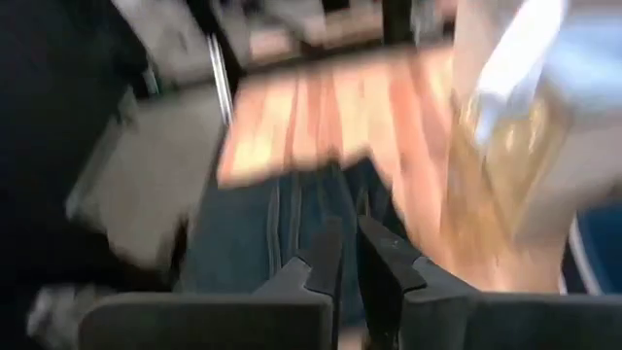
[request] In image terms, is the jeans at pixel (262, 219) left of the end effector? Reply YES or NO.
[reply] YES
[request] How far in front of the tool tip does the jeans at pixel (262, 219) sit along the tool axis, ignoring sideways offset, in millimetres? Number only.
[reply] 292
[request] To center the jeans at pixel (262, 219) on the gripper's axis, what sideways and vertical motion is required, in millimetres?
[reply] left by 83; down by 153
